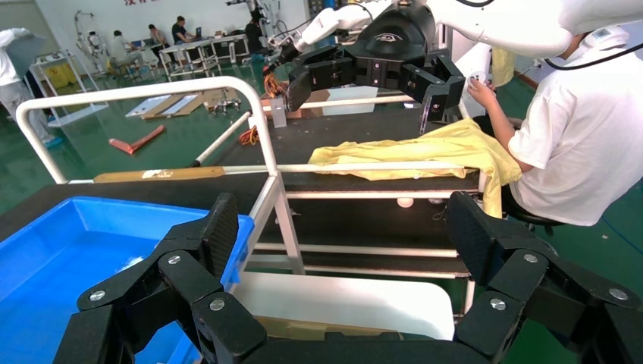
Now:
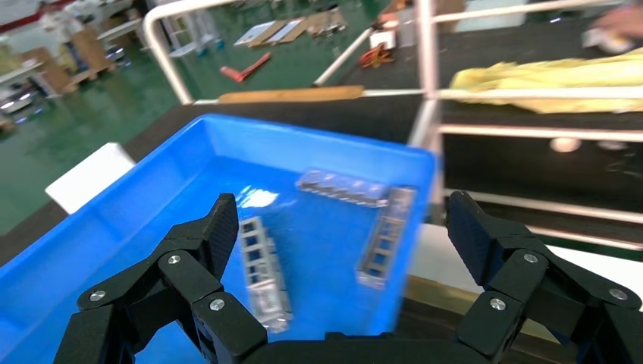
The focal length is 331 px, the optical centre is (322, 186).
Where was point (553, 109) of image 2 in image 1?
[377, 177]
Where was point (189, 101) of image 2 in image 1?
[62, 181]
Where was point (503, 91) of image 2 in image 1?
[341, 165]
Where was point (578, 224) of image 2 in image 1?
[416, 263]
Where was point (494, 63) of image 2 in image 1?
[341, 142]
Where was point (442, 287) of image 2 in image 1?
[285, 322]
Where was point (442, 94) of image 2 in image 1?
[300, 168]
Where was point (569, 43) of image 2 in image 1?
[394, 127]
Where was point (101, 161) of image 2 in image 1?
out of view
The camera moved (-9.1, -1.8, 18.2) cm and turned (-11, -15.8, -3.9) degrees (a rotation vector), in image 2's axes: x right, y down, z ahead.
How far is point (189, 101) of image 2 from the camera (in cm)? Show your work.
In image 1: (62, 181)
Lens distortion: small
Corrected for the turn = (62, 181) rotated by (11, 15.8, 3.9) degrees = (185, 109)
Parallax in y = 109 - 101 = 8 px, too small to triangulate
Depth ≈ 89.5 cm
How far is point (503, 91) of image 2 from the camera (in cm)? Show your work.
In image 1: (341, 165)
Lens distortion: small
Corrected for the turn = (341, 165) rotated by (11, 15.8, 3.9) degrees = (443, 101)
Parallax in x = 443 - 503 = -60 px
Pixels from centre = 443 - 322 = 121 px
Depth = (focal length × move right - pixels from centre × move ahead) / parallax = (331 × (-9.1) - 121 × 18.2) / (-60) = (-3012.1 - 2202.2) / (-60) = -5214.3 / (-60) = 86.9 cm
